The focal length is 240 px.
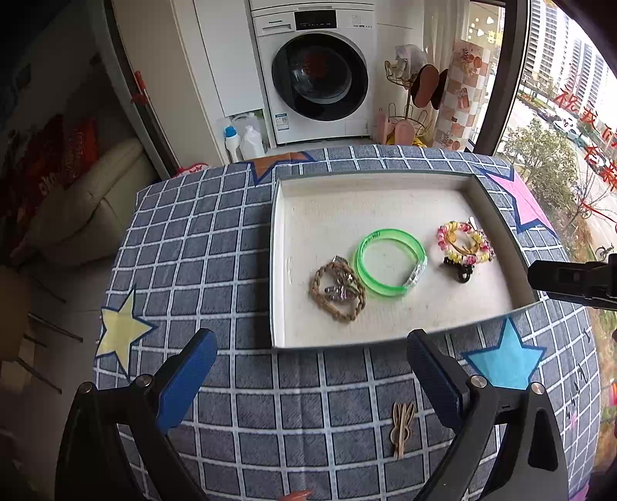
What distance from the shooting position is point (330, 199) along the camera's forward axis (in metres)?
0.30

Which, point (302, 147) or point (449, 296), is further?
point (302, 147)

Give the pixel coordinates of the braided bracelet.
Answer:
(338, 295)

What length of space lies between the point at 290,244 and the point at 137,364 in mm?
240

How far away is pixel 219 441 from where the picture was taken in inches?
6.57

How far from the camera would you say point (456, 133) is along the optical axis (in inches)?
30.81

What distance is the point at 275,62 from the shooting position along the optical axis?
2.772ft

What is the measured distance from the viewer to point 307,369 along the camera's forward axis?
0.662 ft

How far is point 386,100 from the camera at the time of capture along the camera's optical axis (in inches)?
42.35

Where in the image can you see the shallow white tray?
[280,270]

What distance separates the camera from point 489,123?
75.3 centimetres

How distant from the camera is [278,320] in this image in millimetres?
209

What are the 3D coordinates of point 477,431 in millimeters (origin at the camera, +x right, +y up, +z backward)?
(47, -47, -42)

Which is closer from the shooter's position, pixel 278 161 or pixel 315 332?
pixel 315 332

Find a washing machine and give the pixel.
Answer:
(316, 77)

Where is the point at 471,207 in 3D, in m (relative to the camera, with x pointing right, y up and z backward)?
(0.232, 0.081, -0.282)

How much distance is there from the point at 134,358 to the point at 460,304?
0.38 m

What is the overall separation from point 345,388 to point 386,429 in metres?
0.06

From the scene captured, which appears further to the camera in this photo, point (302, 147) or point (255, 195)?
point (302, 147)

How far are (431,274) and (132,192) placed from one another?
123.6cm

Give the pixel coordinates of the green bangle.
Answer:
(390,266)
